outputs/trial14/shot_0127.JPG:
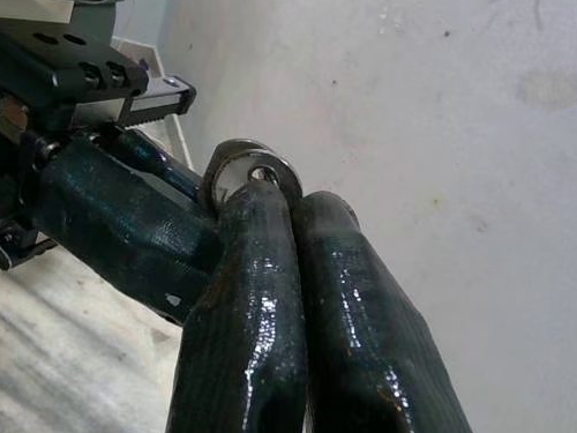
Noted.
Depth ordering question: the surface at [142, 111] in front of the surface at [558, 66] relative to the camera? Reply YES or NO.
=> YES.
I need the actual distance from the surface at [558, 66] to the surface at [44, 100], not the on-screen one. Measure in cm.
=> 54.3
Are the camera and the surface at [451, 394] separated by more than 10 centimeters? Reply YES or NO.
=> NO.
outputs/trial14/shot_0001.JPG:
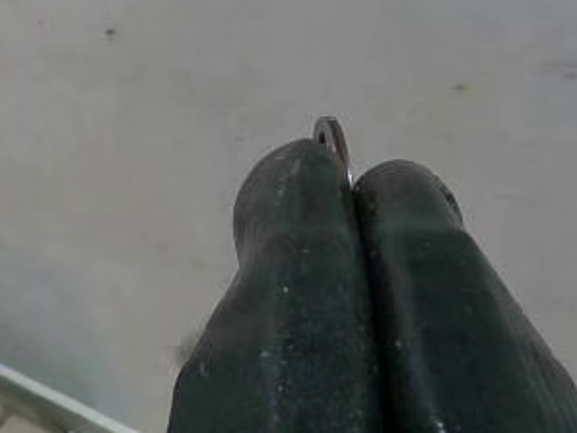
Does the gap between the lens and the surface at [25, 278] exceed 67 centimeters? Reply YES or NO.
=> YES.
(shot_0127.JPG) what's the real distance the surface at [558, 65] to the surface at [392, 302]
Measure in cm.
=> 54.2
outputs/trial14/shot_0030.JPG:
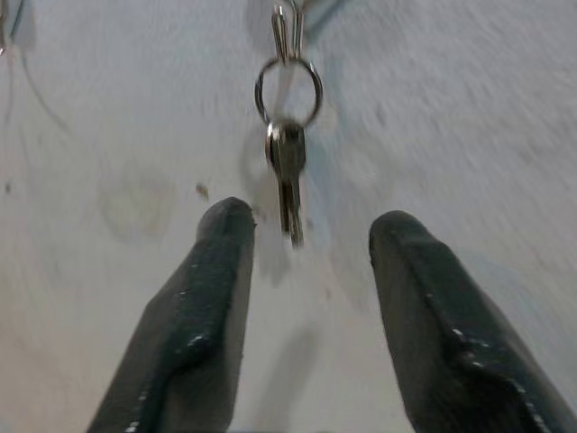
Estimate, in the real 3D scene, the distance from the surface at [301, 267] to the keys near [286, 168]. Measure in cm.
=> 4.5
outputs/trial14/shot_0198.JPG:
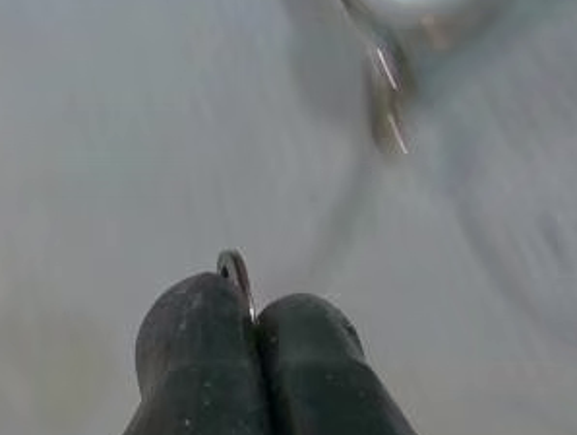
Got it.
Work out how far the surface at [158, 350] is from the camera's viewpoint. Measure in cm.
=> 8.3
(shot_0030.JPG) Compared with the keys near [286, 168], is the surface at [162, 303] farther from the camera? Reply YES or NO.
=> NO.
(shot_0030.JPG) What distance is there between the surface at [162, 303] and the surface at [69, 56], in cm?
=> 18.3
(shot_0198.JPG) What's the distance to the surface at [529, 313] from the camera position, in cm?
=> 16.2
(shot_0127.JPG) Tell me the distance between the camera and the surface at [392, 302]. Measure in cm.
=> 6.7
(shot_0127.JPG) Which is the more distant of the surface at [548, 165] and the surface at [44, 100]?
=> surface at [548, 165]
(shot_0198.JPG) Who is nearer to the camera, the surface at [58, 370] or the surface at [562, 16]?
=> surface at [562, 16]
